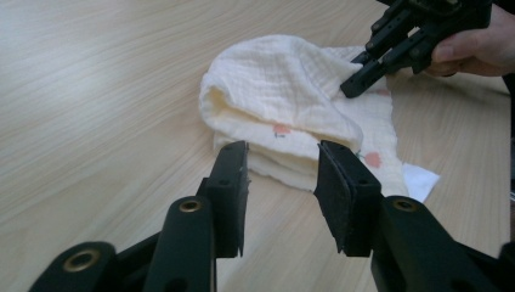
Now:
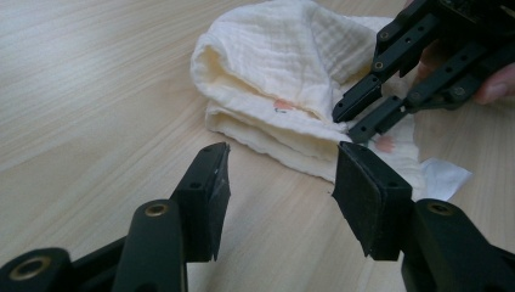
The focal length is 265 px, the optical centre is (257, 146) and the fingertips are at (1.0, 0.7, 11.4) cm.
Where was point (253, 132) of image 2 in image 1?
[256, 157]
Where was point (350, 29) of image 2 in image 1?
[332, 61]
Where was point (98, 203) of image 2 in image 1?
[125, 227]
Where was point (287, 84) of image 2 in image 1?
[283, 109]
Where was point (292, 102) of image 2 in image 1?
[289, 125]
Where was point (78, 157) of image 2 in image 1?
[106, 186]
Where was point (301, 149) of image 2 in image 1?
[300, 168]
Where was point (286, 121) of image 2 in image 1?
[285, 144]
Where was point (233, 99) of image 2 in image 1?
[238, 129]
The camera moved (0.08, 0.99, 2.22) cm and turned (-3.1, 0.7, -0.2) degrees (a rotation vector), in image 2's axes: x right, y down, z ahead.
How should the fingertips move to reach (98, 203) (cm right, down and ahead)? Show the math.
Same point in image 1: (125, 227)
Lens distortion: small
Corrected for the turn = (125, 227) rotated by (3.1, -0.7, 0.2) degrees = (123, 212)
Parallax in x = 123 - 98 = 25 px
Pixels from centre = 123 - 257 = -134 px
Depth = (focal length * move right - pixels from centre * move ahead) / parallax = (265 * 0.08 - (-134) * 2.22) / 25 = (21.2 - (-297.48)) / 25 = 318.68 / 25 = 12.7 cm
Right of the camera = (x - centre x) * depth / focal length = (98 - 257) * 12.7 / 265 = -7.6 cm
Down from the camera = (y - centre y) * depth / focal length = (203 - 146) * 12.7 / 265 = 2.7 cm
From the fingertips = (right, down, depth) - fingertips = (-7.6, 2.7, 12.7) - (1.0, 0.7, 11.4) = (-8.6, 2.0, 1.3) cm
Between the fingers? no
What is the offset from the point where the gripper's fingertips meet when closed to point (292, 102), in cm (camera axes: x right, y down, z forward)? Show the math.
Same point in image 1: (289, 125)
Lens distortion: small
Corrected for the turn = (289, 125) rotated by (3.1, -0.7, 0.2) degrees = (286, 111)
Parallax in y = 111 - 102 = 9 px, too small to triangulate
Depth: about 18.0 cm
Right of the camera = (x - centre x) * depth / focal length = (292 - 257) * 18.0 / 265 = 2.4 cm
Down from the camera = (y - centre y) * depth / focal length = (102 - 146) * 18.0 / 265 = -3.0 cm
From the fingertips = (right, down, depth) - fingertips = (2.4, -3.0, 18.0) - (1.0, 0.7, 11.4) = (1.4, -3.7, 6.6) cm
Between the fingers? no
